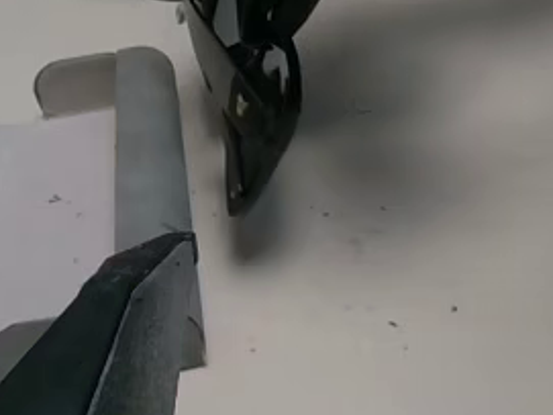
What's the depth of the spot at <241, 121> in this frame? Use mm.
232 millimeters.
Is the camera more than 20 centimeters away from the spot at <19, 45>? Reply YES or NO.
YES.
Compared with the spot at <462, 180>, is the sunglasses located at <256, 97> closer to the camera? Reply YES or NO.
YES.
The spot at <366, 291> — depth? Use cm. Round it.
24 centimeters.
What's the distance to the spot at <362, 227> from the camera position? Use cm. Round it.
26 centimeters.
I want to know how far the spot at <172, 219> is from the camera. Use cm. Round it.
24 centimeters.
